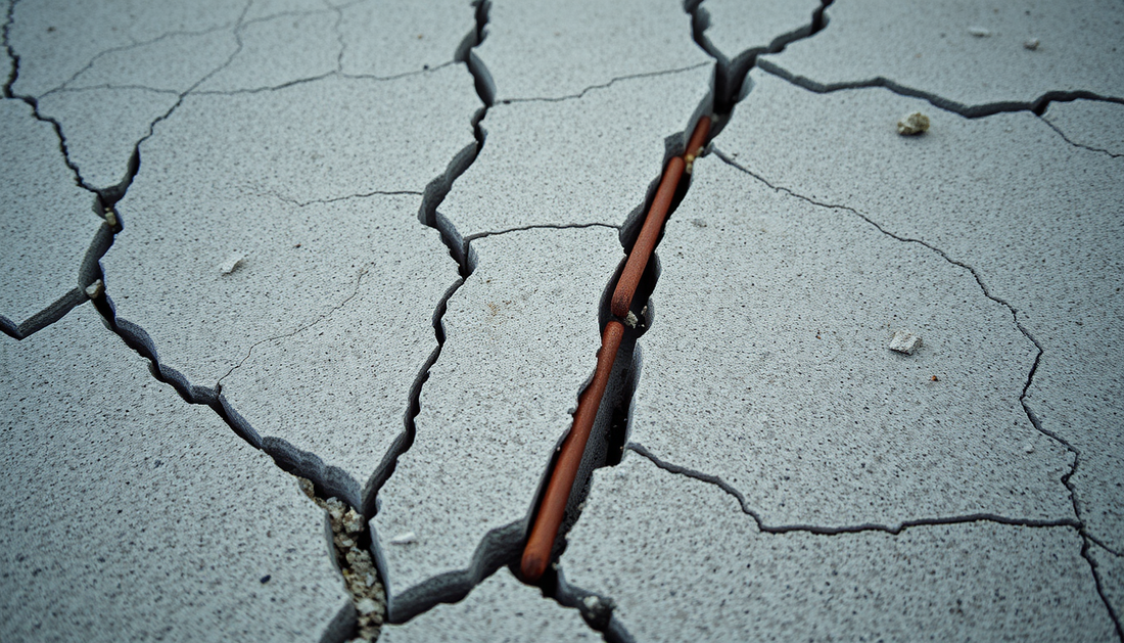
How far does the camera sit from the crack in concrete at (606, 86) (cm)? 92.0 cm
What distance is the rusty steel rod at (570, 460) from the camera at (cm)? 57.8 cm
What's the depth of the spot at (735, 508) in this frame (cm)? 56.2 cm
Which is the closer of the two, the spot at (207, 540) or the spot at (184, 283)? The spot at (207, 540)
